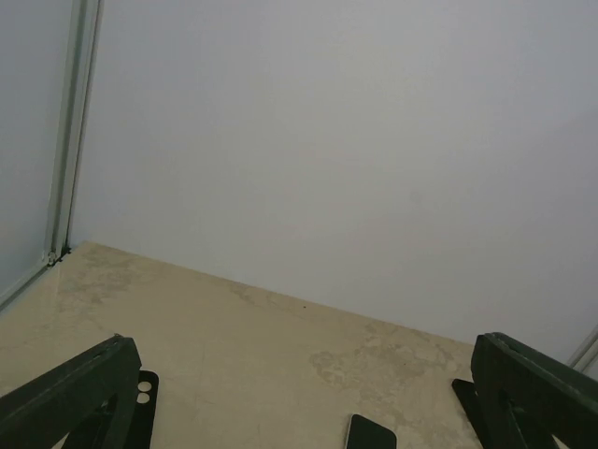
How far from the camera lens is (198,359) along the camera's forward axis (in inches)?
21.05

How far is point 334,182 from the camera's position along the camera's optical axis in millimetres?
676

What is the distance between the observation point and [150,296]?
61.9cm

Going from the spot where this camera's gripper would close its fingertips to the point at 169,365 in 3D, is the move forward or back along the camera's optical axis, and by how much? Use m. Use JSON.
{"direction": "forward", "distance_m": 0.411}

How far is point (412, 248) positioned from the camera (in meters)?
0.744

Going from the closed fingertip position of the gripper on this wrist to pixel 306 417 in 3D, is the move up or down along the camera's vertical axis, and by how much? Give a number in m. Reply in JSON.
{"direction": "down", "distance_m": 0.236}

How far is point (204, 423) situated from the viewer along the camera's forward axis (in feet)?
1.469

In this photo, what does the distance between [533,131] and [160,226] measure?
71.2 centimetres

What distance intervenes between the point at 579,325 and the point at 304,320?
0.677 metres

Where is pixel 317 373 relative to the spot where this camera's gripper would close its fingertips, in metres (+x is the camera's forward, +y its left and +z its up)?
(0.500, -0.026, -0.208)

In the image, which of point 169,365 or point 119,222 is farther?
point 119,222

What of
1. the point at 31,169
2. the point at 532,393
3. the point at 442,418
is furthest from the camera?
the point at 442,418

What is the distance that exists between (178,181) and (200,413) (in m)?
0.387

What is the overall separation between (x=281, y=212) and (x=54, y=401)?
633 mm

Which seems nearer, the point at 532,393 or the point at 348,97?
the point at 532,393

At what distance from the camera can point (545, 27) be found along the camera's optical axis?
0.588 m

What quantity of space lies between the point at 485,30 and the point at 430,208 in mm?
311

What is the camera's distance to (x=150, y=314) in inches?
22.86

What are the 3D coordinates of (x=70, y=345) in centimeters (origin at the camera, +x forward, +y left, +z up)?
(47.8, 30.4, -15.9)

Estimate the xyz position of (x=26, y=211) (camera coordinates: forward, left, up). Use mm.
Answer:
(552, 418, 21)

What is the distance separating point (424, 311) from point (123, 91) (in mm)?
735

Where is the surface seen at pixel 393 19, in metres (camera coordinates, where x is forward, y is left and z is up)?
(0.568, -0.147, 0.324)

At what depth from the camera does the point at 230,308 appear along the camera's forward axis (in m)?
0.668

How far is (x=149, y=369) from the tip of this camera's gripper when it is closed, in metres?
0.472

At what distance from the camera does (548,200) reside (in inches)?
28.26

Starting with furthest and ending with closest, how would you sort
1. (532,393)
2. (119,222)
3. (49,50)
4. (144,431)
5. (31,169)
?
(119,222)
(31,169)
(49,50)
(144,431)
(532,393)

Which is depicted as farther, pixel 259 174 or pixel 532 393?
pixel 259 174
